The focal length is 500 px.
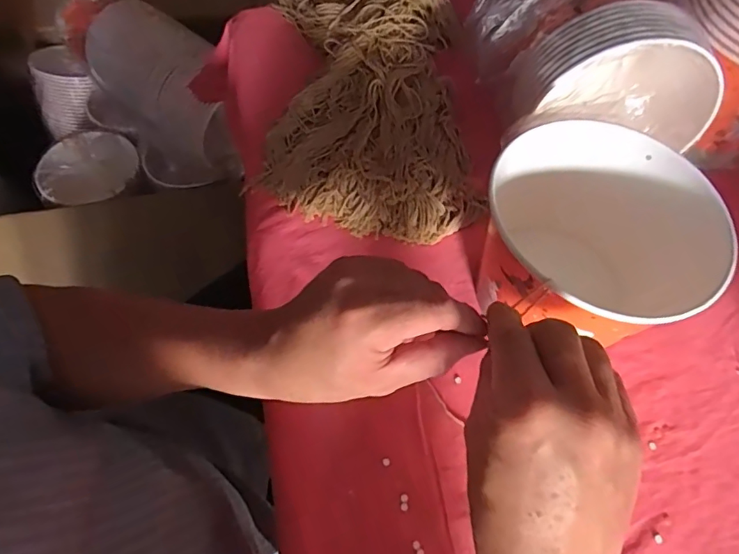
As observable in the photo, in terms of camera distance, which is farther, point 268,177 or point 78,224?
point 78,224

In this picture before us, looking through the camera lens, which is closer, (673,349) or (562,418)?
(562,418)

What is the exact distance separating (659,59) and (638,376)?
0.342 m

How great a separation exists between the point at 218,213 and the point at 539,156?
57.8cm

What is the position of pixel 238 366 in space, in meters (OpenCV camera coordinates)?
(-0.082, 0.056, 0.321)

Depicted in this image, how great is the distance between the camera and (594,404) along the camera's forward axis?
0.222 m

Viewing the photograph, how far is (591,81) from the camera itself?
0.401 meters

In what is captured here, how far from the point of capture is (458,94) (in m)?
0.527

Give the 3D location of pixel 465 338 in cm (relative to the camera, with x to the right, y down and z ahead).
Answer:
(5.6, 3.5, 29.1)

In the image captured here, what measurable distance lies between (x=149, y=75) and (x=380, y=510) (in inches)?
30.84

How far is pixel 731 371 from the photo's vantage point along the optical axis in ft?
1.383

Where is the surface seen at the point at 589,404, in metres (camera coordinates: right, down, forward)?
(0.098, 0.056, 0.222)

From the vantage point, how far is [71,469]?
310 millimetres

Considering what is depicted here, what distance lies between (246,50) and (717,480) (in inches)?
26.07

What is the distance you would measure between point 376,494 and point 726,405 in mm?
296

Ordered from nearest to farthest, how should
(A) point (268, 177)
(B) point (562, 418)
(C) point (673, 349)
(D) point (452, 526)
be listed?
(B) point (562, 418), (D) point (452, 526), (C) point (673, 349), (A) point (268, 177)

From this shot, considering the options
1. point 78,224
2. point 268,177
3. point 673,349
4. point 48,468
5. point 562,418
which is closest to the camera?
point 562,418

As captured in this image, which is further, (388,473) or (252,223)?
(252,223)

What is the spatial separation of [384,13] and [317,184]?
219mm

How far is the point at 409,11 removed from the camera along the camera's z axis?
0.534 meters

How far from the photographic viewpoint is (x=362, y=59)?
508 mm

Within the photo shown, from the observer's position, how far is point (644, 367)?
42.2 cm

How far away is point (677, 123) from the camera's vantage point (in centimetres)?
47.1
